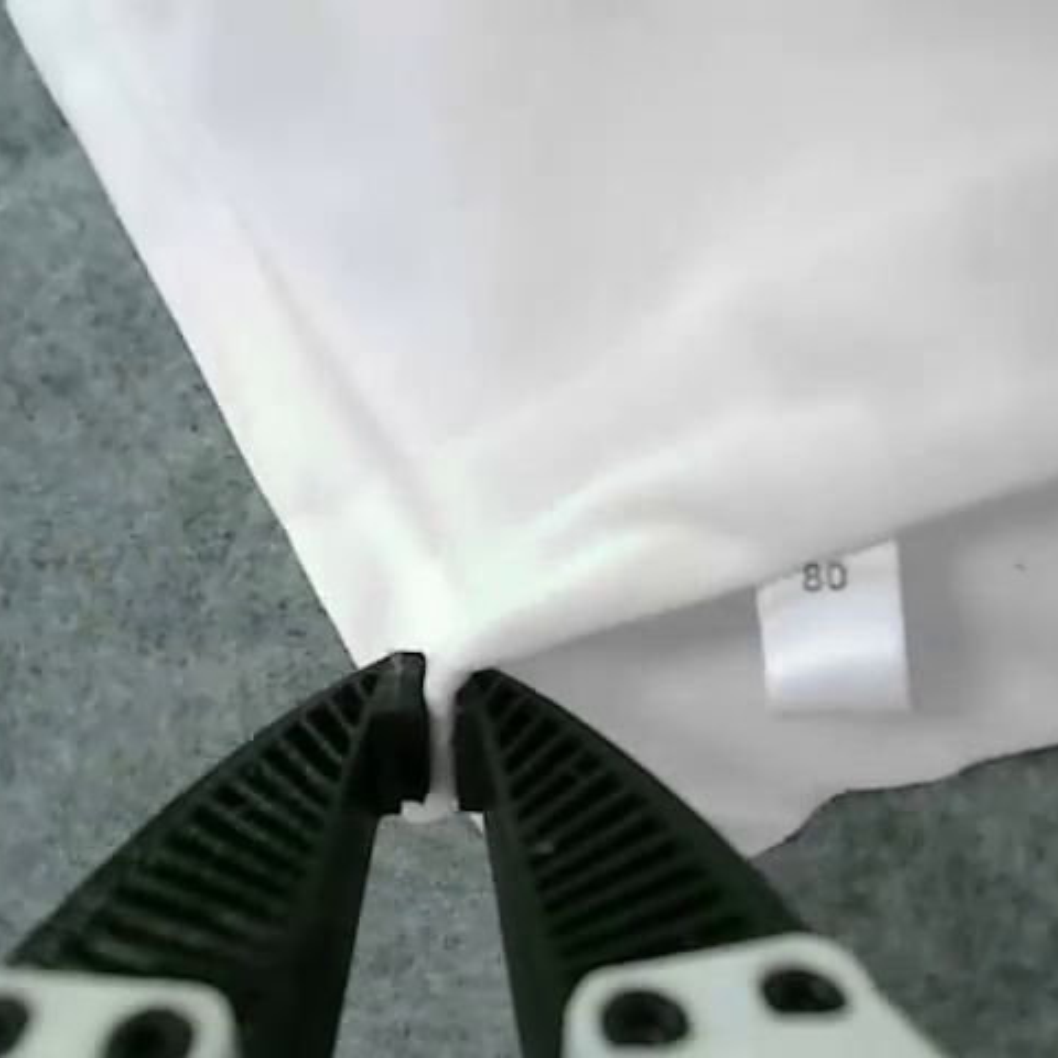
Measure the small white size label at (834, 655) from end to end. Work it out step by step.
Physical span: about 1.8 cm
Opposite edges: (826, 559), (839, 711)
Span in pixels = sqrt((839 - 826)^2 + (711 - 559)^2) = 153 px
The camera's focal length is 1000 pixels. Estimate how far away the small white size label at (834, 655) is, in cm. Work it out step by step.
Depth = focal length * physical span / span in pixels = 1000 * 1.8 / 153 = 11.8 cm
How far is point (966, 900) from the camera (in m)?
0.123
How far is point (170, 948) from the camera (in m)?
0.082
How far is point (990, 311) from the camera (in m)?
0.107
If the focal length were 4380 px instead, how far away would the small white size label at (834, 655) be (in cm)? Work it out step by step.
Depth = focal length * physical span / span in pixels = 4380 * 1.8 / 153 = 51.5 cm
